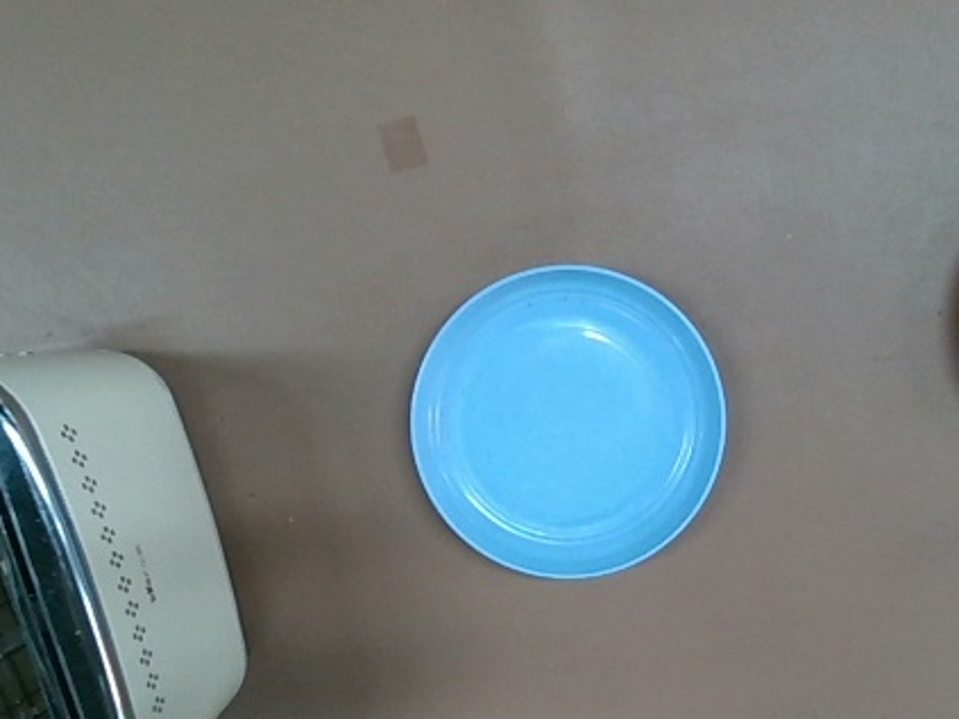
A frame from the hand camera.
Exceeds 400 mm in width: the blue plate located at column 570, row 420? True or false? False
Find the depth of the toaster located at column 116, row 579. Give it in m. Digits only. 0.433
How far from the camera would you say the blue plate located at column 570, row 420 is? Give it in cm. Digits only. 57.1
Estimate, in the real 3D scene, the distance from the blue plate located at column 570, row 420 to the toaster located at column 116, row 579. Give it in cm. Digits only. 28.0
